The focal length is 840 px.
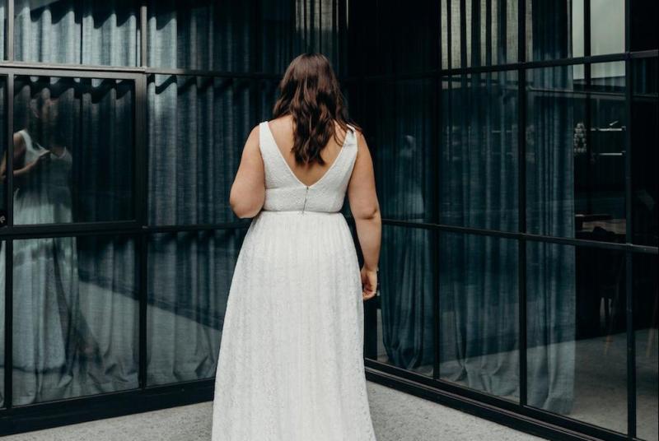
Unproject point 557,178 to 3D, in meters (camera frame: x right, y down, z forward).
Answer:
(1.26, -0.23, 4.63)

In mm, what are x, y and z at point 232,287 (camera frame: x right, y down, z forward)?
(-429, 297, 3709)

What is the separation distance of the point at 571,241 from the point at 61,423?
3.12m

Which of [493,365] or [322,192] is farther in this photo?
[493,365]

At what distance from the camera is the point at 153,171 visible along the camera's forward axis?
5273 mm

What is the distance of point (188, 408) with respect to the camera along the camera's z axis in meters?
5.31

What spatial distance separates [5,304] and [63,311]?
0.35m

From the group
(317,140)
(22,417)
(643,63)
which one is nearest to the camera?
(317,140)

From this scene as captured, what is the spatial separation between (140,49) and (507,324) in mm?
2784

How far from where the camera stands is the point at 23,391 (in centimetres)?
492

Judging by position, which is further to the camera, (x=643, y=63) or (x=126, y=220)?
(x=126, y=220)

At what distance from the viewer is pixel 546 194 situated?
4.69 meters

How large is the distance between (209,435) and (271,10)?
279 cm

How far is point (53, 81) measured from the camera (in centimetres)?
491

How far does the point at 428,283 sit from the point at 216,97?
1.85 metres

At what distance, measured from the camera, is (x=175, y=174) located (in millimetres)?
5340

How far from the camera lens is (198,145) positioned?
17.8 ft

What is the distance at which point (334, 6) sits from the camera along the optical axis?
5965 mm

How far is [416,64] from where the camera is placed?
550 cm

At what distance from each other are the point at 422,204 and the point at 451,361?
3.40 feet

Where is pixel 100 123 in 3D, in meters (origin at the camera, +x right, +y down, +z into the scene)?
(-1.39, -0.59, 5.08)

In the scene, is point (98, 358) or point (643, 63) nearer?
point (643, 63)

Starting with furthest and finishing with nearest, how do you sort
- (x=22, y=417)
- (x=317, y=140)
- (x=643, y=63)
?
(x=22, y=417)
(x=643, y=63)
(x=317, y=140)
